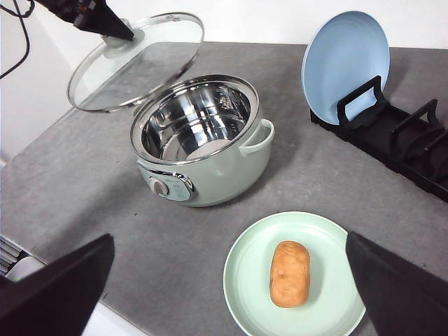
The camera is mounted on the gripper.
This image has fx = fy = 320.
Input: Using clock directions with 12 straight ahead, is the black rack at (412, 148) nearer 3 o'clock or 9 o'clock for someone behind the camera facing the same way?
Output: 3 o'clock
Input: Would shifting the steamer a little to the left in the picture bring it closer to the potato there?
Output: No
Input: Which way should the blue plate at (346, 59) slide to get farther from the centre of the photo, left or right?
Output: Right
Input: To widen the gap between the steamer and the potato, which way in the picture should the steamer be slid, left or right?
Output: Left
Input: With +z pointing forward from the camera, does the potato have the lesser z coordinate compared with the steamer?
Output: Yes
